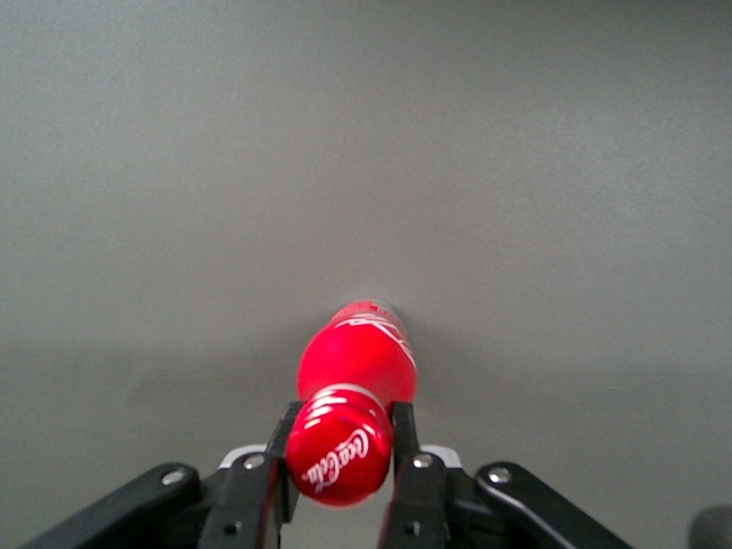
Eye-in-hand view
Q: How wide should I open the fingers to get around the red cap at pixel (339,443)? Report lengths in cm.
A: 2.9
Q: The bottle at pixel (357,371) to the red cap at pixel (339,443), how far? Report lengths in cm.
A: 4.5
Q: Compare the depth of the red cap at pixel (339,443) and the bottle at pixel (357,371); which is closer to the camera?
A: red cap
